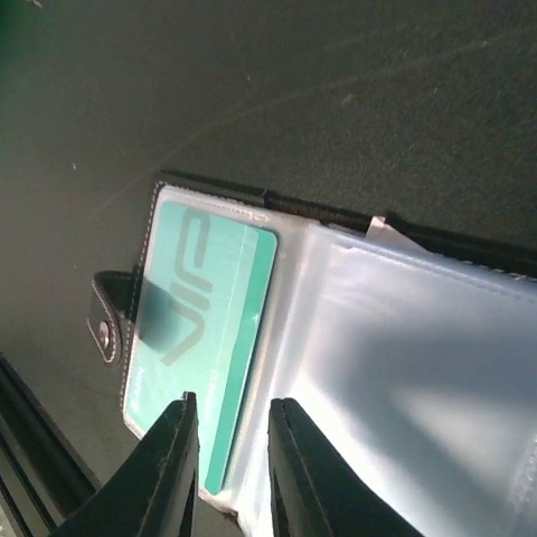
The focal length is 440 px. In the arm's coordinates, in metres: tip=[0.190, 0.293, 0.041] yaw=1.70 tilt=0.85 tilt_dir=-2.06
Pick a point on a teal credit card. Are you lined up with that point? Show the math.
Teal credit card: at (208, 262)
Going straight down, the gripper lands at: (306, 394)
Offset right in the picture ≈ -0.035 m
Offset up in the picture ≈ 0.036 m
Picture right, in the arm's axes = (cos(yaw), sin(yaw)) = (cos(1.70), sin(1.70)) = (-0.129, 0.992)
Picture up, in the arm's axes = (-sin(yaw), cos(yaw)) = (-0.992, -0.129)
Move = offset right · picture right + offset up · picture up = -0.035 · (-0.129, 0.992) + 0.036 · (-0.992, -0.129) = (-0.031, -0.039) m
New position = tip + move = (0.190, 0.293) + (-0.031, -0.039) = (0.159, 0.254) m
Distance to move = √((-0.031)² + (-0.039)²) = 0.050 m
Lined up (within 0.02 m)? 0.050 ≥ 0.02, so no
